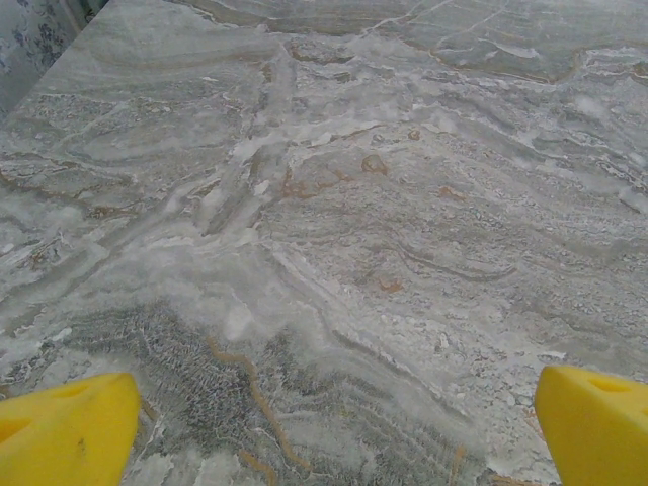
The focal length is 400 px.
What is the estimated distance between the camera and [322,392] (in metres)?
0.147

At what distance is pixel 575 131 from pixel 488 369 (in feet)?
0.519

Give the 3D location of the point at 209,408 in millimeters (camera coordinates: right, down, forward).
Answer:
(-44, 60, 145)

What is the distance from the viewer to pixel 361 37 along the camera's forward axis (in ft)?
0.972

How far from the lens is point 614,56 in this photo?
270 millimetres

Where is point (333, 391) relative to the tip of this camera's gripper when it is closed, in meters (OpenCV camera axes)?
(0.000, 0.020, 0.054)

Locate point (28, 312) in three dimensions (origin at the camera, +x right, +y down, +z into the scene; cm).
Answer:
(-13.1, 3.0, 17.1)

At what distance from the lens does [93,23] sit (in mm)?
328

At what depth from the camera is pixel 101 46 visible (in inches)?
12.03

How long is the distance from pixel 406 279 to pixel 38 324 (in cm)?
15.9

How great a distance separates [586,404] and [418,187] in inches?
5.60

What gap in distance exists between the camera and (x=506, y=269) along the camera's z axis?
0.174 meters

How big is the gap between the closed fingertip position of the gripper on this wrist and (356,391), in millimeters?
58

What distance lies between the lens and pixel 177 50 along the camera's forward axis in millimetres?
297

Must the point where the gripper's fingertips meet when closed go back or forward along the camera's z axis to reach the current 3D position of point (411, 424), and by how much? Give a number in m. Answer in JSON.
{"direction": "forward", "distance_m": 0.046}

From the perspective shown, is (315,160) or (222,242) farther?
(315,160)

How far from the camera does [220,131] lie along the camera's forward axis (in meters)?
0.238

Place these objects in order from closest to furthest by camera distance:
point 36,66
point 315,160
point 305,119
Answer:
point 315,160
point 305,119
point 36,66

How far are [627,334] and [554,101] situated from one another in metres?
0.153

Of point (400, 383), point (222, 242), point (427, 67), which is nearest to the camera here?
point (400, 383)

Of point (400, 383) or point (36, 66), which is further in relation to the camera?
point (36, 66)

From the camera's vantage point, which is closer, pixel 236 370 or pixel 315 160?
pixel 236 370

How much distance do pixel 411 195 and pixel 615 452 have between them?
14.7cm

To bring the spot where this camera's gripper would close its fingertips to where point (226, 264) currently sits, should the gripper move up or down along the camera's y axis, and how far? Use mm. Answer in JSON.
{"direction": "up", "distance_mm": 25}

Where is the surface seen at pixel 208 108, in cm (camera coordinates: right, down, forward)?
(-7.7, -8.6, 25.1)

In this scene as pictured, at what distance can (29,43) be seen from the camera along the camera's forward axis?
0.345m

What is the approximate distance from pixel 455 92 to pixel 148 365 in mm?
230
